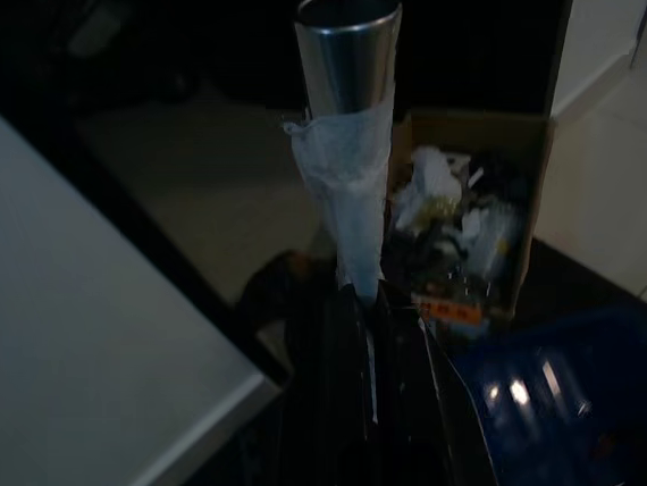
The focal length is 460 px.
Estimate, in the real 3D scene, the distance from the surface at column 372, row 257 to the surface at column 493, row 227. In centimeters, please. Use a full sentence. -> Measured in 3D, the distance from the surface at column 372, row 257 to the surface at column 493, row 227 is 68.2 cm.
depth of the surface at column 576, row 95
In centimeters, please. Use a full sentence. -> In camera coordinates, the surface at column 576, row 95 has a depth of 88.4 cm.
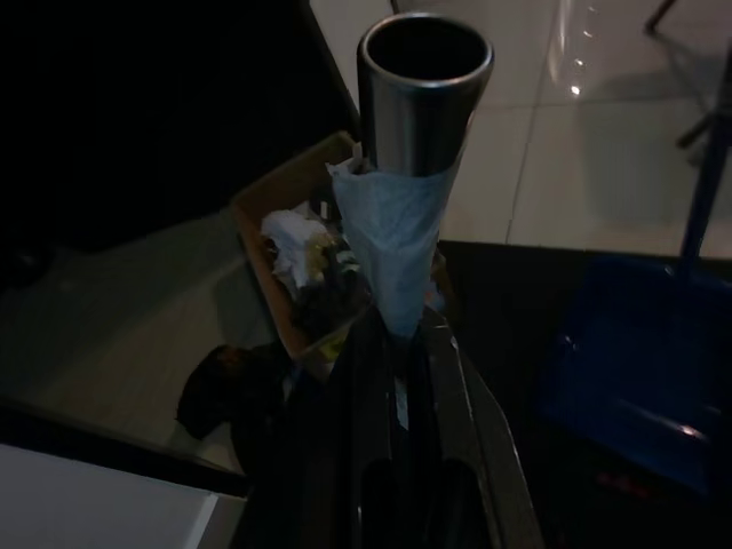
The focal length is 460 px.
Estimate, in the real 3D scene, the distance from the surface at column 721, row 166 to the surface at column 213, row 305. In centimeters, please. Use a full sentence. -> Measured in 3D, the distance from the surface at column 721, row 166 to the surface at column 213, row 305 is 82.0 cm.
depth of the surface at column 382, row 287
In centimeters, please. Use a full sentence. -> In camera coordinates, the surface at column 382, row 287 has a depth of 7.0 cm.
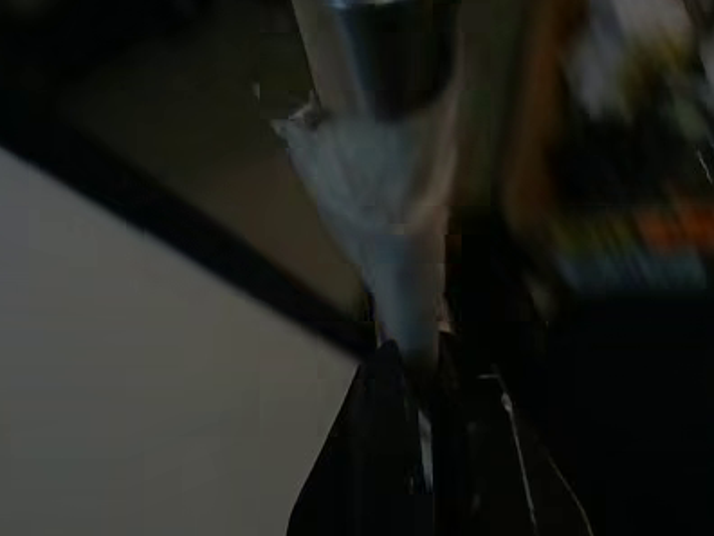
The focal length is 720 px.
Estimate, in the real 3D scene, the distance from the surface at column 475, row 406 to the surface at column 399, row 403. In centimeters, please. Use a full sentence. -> Measured in 3D, the distance from the surface at column 475, row 406 to the surface at column 399, row 403 is 0.9 cm.
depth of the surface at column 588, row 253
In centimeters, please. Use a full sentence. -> In camera coordinates, the surface at column 588, row 253 has a depth of 66.1 cm.
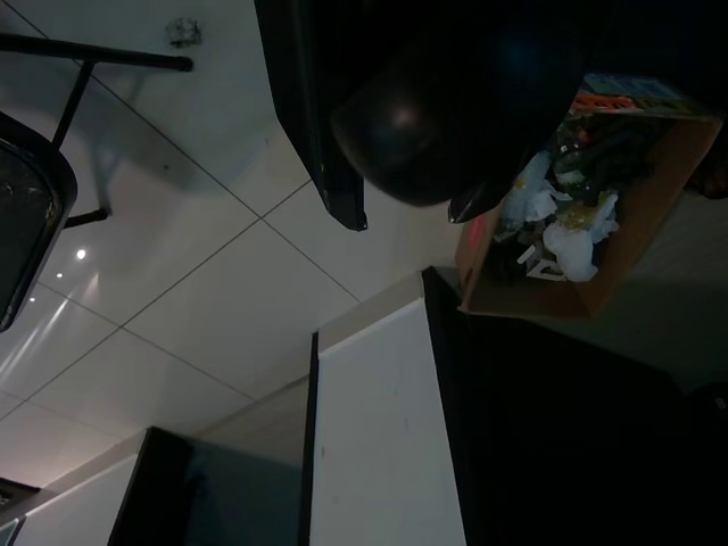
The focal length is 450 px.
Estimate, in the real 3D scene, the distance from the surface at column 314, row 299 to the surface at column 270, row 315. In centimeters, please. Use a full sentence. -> Measured in 3D, the distance from the surface at column 314, row 299 to the surface at column 270, row 315 is 11.2 cm.
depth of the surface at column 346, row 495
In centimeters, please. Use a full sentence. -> In camera coordinates, the surface at column 346, row 495 has a depth of 74.0 cm.
